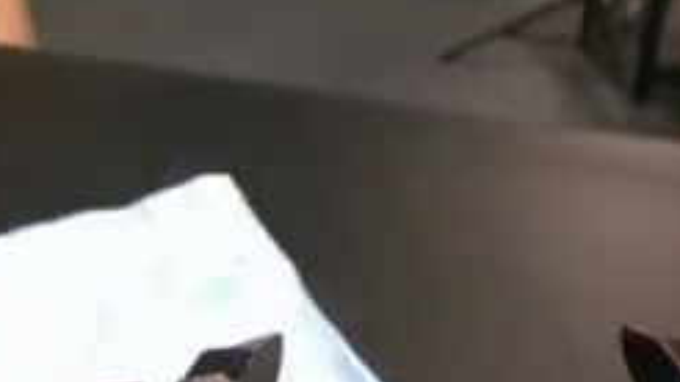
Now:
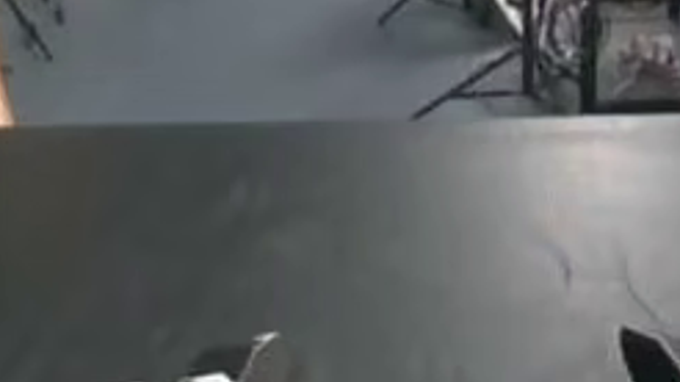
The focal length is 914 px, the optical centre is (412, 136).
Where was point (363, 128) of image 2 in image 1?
[351, 109]
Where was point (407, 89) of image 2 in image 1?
[457, 17]
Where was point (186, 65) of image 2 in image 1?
out of view
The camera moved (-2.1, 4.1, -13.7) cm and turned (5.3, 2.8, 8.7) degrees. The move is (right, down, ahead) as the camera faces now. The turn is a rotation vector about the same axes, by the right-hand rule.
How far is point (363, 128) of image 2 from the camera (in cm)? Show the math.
In image 1: (351, 109)
Lens distortion: small
Without the rotation = (351, 109) rotated by (-5.3, -2.8, -8.7) degrees = (309, 206)
Disparity in y = 206 - 128 = 78 px
Pixels from centre = 206 - 136 = 70 px
Depth = (focal length × move down - pixels from centre × move ahead) / disparity = (914 × 4.1 - 70 × (-13.7)) / 78 = (3747.4 - (-959)) / 78 = 4706.4 / 78 = 60.3 cm
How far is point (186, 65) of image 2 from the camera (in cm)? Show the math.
In image 1: out of view, so can't triangulate
Estimated depth ≈ 321.4 cm
